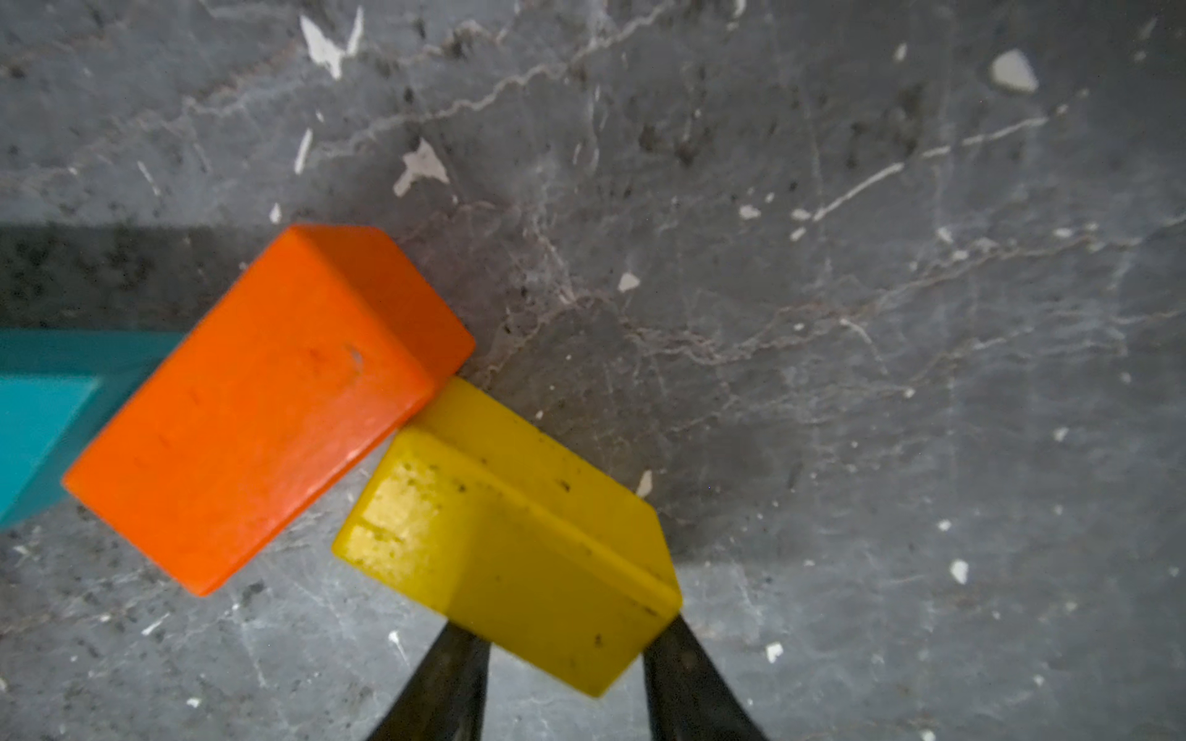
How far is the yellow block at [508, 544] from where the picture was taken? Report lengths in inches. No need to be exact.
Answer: Approximately 3 inches
